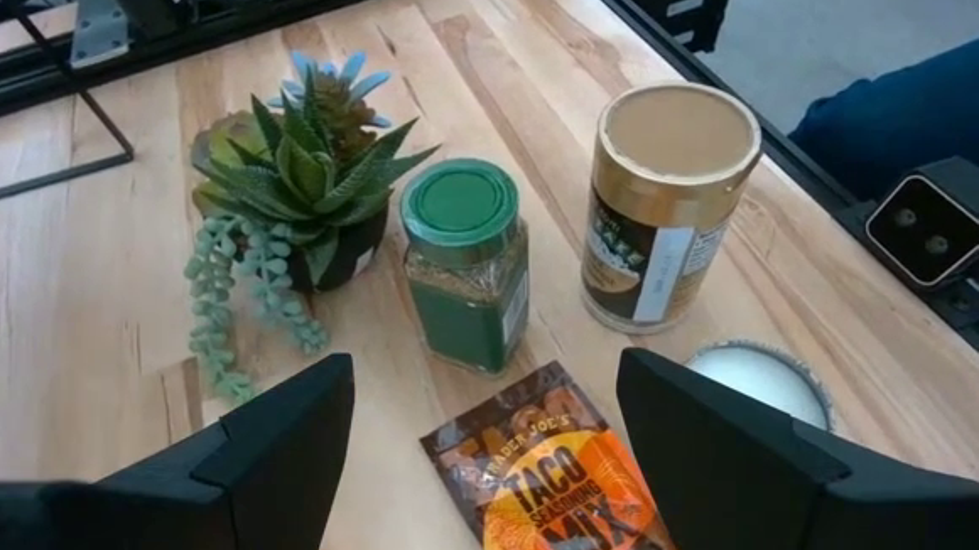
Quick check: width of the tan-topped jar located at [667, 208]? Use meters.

0.052 meters.

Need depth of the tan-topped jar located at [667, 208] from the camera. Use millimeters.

201 millimeters.

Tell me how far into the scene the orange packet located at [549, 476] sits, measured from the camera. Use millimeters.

243 millimeters.

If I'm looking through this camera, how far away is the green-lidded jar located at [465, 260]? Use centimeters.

20.6 centimeters.

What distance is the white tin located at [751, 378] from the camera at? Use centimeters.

22.9 centimeters.

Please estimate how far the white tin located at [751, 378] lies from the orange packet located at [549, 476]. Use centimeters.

9.6 centimeters.

